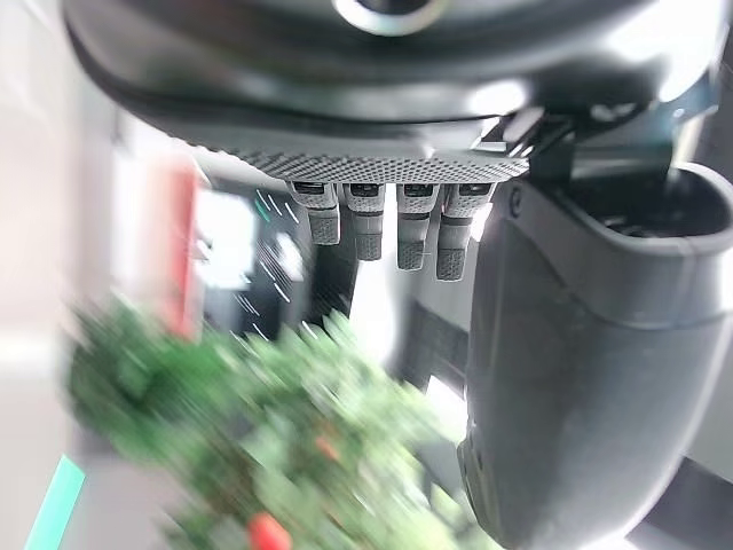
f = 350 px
Q1. what depth is pixel (583, 524) at
I need it in cm. Round it. Format: JSON
A1. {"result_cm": 9}

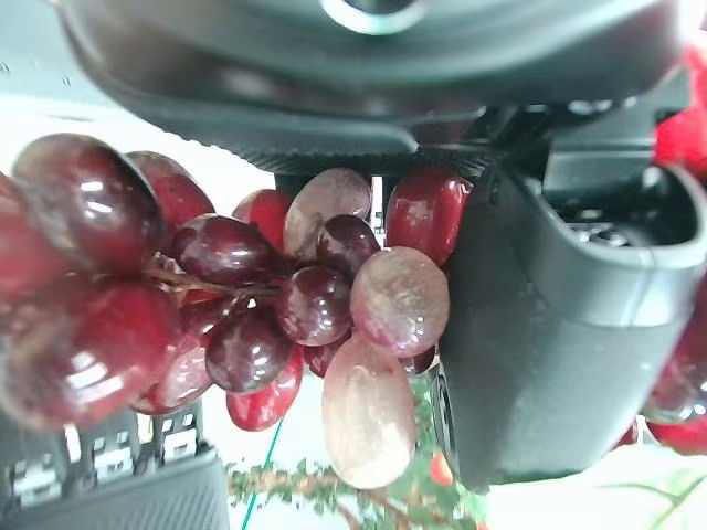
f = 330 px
Q2. what depth is pixel (83, 225) at
I need it in cm. Round it. Format: JSON
A2. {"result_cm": 7}

